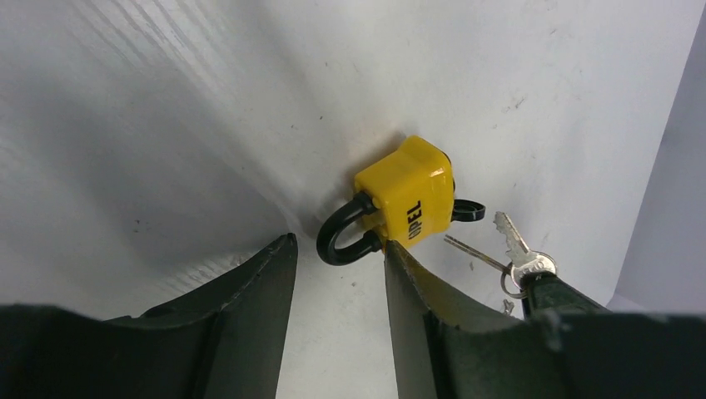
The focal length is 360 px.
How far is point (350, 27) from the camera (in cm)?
13.1
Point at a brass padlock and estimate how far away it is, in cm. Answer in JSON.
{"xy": [405, 207], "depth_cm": 14.9}
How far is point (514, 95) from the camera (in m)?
0.215
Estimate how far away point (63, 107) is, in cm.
9.1
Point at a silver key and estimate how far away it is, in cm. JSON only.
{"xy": [533, 262], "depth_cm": 16.4}
